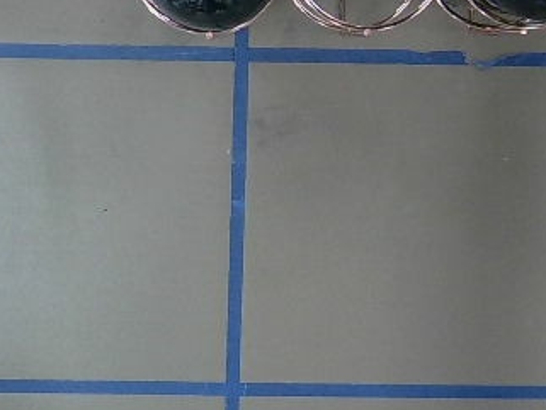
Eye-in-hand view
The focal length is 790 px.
Say the depth of the surface at 181,189.
[A] 83.4 centimeters
[B] 54.5 centimeters
=> [B]
I need the actual distance from the surface at 181,189 to the surface at 524,295, not the on-screen one.
[A] 14.6 centimeters
[B] 25.5 centimeters
=> [B]
Looking at this photo, what's the depth of the surface at 524,295?
[A] 94.3 centimeters
[B] 57.2 centimeters
[C] 34.7 centimeters
[D] 155.4 centimeters
=> [B]
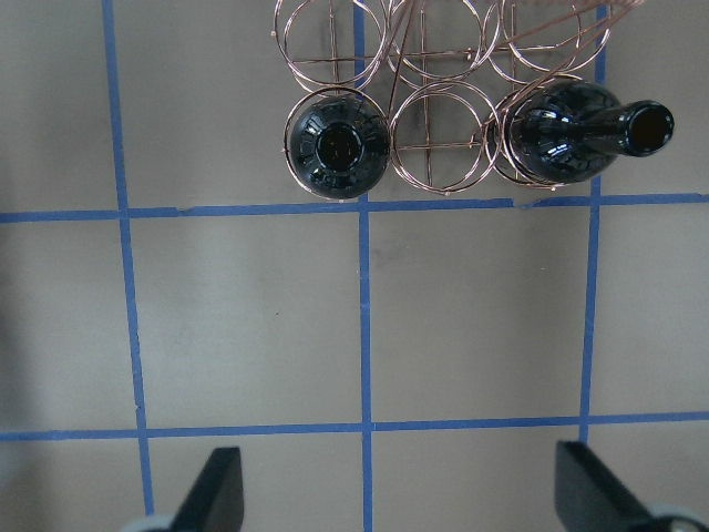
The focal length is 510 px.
Say the depth of the surface at 2,319.
[A] 28.6 centimeters
[B] 100.4 centimeters
[C] 188.2 centimeters
[D] 53.6 centimeters
=> [D]
I need the actual distance from the surface at 606,120 to the surface at 540,382, not the on-screen one.
[A] 34.1 centimeters
[B] 23.0 centimeters
=> [A]
Looking at this photo, what's the depth of the surface at 369,166?
[A] 34.4 centimeters
[B] 138.9 centimeters
[C] 69.1 centimeters
=> [A]
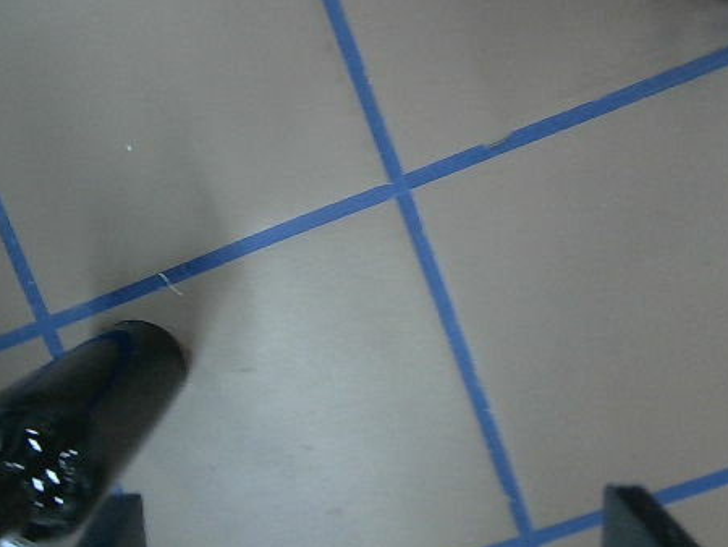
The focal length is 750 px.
Say the depth of the surface at 76,177.
[A] 98.4 centimeters
[B] 9.6 centimeters
[C] 20.8 centimeters
[D] 45.3 centimeters
=> [D]
I need the actual distance from the surface at 96,389 to the surface at 576,364, not the on-screen one.
[A] 16.8 centimeters
[B] 28.0 centimeters
=> [B]
Looking at this photo, what's the depth of the surface at 316,377?
[A] 47.2 centimeters
[B] 90.9 centimeters
=> [A]
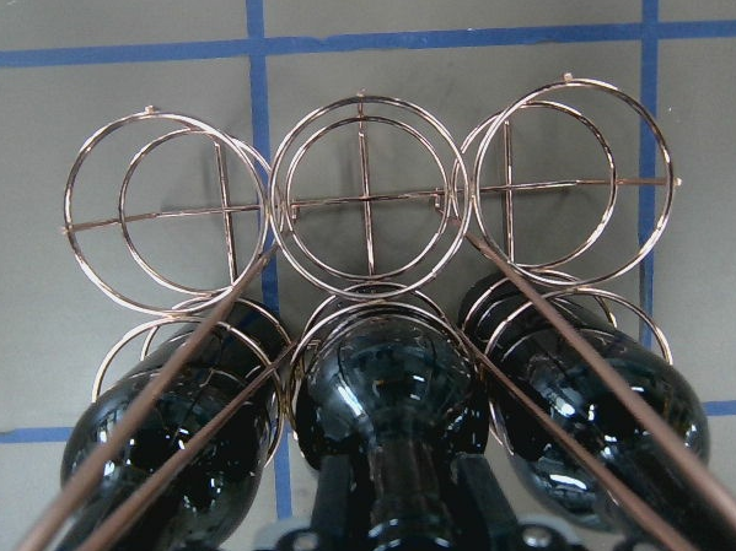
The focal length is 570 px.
Say the depth of the surface at 359,192.
[A] 35.0 centimeters
[B] 16.0 centimeters
=> [A]
I need the actual distance from the surface at 444,349 to the surface at 450,76, not the on-screen one.
[A] 19.5 centimeters
[B] 8.9 centimeters
=> [A]
Looking at this photo, what's the depth of the surface at 450,76?
[A] 23.6 centimeters
[B] 49.5 centimeters
[C] 34.2 centimeters
=> [C]
